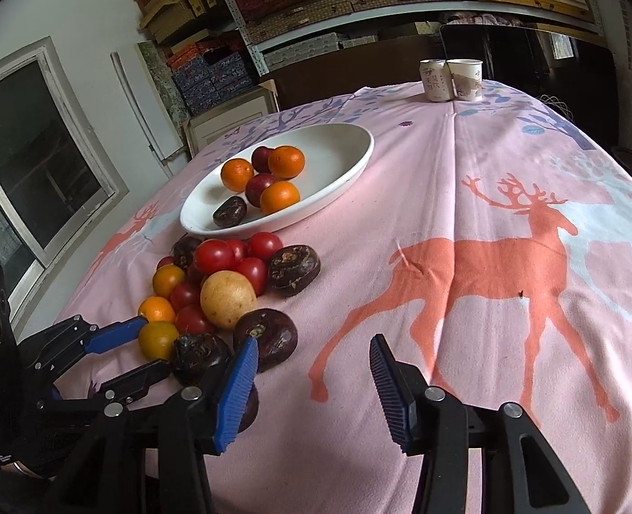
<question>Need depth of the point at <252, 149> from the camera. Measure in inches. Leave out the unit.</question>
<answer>16.6</answer>
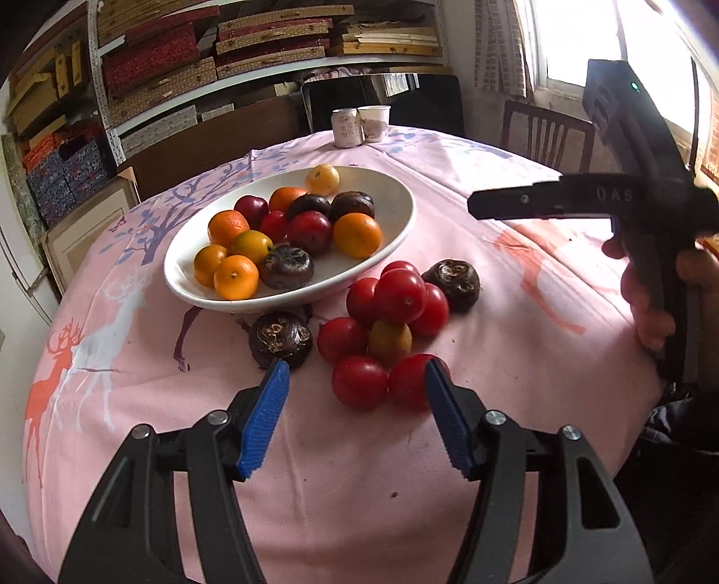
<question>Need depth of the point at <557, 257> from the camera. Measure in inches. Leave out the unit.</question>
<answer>8.2</answer>
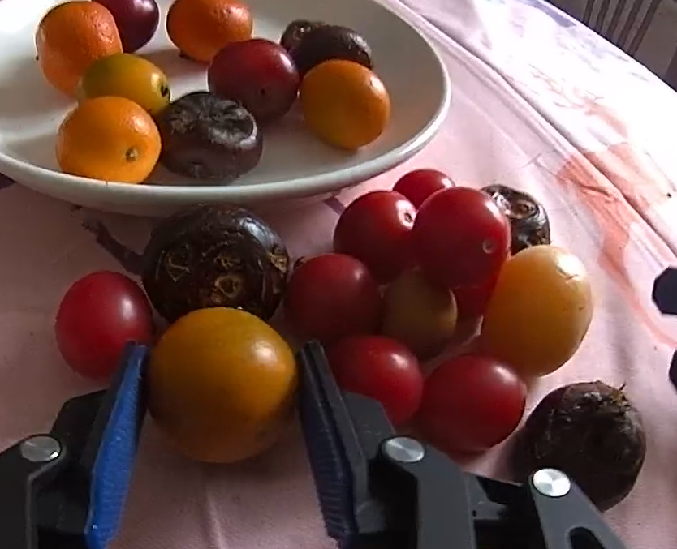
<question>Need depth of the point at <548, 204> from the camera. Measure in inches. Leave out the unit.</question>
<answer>9.2</answer>
